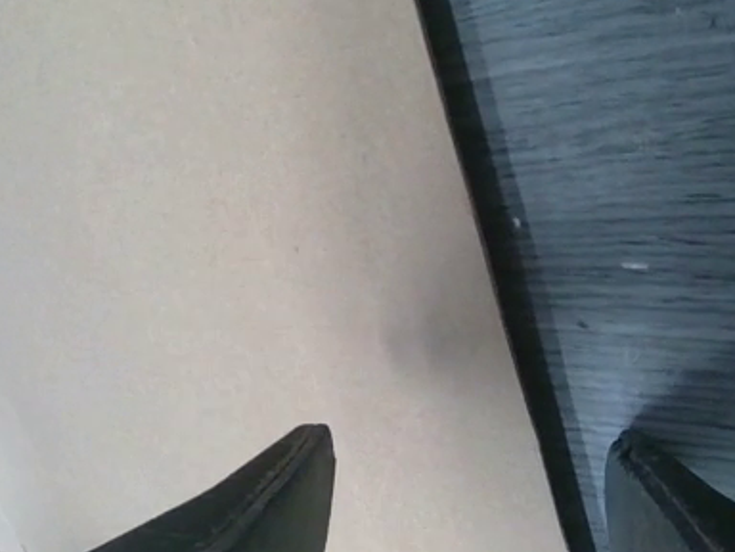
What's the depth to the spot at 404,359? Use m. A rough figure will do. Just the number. 0.17
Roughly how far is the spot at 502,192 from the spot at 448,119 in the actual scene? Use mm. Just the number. 15
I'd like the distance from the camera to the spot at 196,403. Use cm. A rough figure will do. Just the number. 23
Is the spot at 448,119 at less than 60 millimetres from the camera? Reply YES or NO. NO
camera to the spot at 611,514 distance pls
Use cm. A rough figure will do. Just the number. 13
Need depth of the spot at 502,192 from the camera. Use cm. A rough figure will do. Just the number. 14
